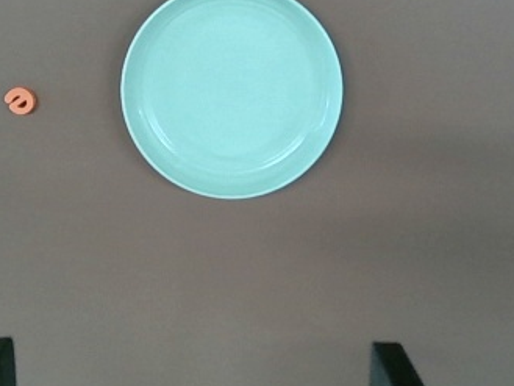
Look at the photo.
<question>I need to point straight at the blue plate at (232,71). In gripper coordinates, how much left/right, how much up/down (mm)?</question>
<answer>9 to the right, 72 up</answer>
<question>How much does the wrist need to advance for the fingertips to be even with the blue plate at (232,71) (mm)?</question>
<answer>405</answer>
